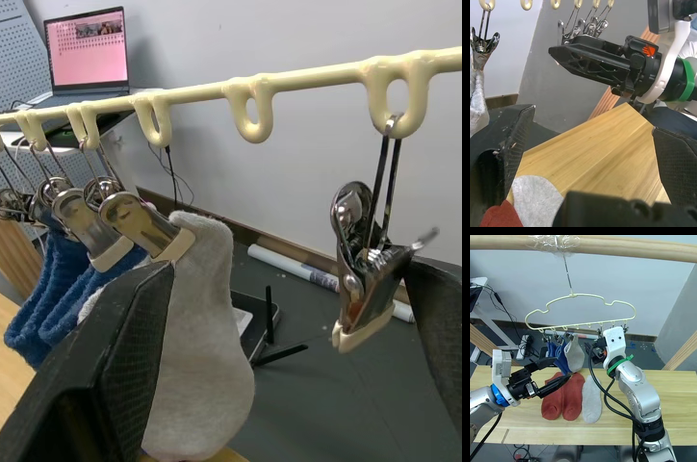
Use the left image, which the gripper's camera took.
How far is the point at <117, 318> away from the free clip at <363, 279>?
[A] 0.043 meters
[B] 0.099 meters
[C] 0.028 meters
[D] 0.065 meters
[D] 0.065 meters
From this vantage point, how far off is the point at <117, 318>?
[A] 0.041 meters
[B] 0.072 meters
[B] 0.072 meters
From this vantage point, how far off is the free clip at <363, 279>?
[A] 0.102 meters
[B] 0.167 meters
[A] 0.102 meters
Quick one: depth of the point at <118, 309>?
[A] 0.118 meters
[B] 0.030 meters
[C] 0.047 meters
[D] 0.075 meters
[D] 0.075 meters
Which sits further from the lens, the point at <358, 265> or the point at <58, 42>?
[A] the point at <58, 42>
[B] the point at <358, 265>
[A] the point at <58, 42>
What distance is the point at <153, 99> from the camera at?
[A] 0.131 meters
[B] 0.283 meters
[A] 0.131 meters
